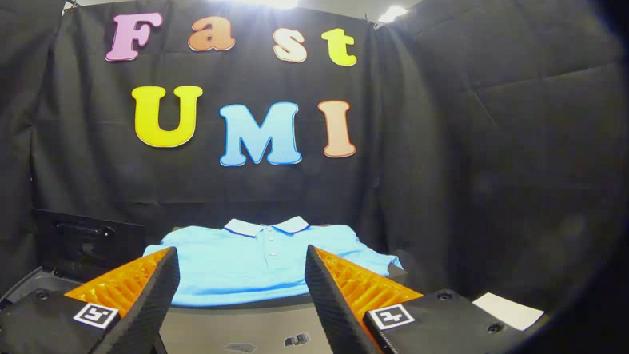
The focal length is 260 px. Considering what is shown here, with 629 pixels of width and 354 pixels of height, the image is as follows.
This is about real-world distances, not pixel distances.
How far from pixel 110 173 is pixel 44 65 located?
709mm

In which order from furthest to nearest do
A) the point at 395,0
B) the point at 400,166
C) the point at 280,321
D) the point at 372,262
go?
the point at 395,0
the point at 400,166
the point at 372,262
the point at 280,321

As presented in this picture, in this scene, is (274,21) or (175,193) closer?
(175,193)

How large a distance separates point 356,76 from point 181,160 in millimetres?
937

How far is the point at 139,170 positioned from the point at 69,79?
24.06 inches

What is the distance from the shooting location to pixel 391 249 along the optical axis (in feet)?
3.612

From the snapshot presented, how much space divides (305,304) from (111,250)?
0.478 metres

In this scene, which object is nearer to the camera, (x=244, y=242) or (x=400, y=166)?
(x=244, y=242)

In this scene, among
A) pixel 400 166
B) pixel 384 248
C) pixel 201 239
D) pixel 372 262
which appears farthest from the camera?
pixel 384 248

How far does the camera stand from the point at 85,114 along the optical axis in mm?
763

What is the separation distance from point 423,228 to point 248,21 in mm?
1353

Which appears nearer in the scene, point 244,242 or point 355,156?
point 244,242

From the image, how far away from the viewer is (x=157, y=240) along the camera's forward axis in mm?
944

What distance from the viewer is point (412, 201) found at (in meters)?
1.028

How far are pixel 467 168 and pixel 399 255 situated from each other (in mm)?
506

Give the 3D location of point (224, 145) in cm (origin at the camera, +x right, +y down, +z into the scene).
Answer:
(-37.9, -14.9, 105.1)

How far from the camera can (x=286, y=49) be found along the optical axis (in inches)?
43.78

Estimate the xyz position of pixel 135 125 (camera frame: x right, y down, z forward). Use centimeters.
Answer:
(-75.1, -24.3, 90.2)

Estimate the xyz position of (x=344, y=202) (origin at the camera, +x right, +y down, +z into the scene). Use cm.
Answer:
(13.8, 13.4, 118.7)

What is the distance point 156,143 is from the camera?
94.4 centimetres

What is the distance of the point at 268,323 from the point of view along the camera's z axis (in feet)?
0.963

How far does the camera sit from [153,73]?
92.0 cm

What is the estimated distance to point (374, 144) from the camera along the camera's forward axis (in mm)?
1181
